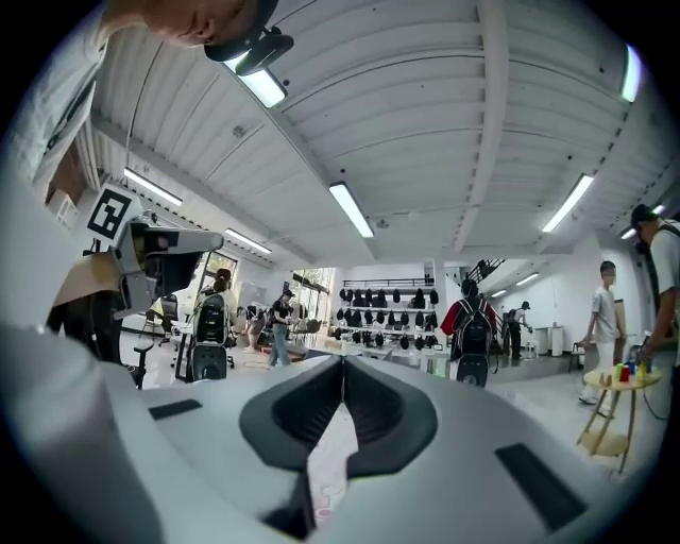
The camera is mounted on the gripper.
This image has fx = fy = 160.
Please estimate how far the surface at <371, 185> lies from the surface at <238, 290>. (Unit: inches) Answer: 168.2
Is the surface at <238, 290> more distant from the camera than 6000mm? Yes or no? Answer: No
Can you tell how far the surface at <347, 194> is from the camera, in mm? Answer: 1755
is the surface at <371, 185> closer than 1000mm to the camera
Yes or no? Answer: No
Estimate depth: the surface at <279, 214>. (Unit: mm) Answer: 2790
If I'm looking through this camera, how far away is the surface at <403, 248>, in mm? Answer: 3618
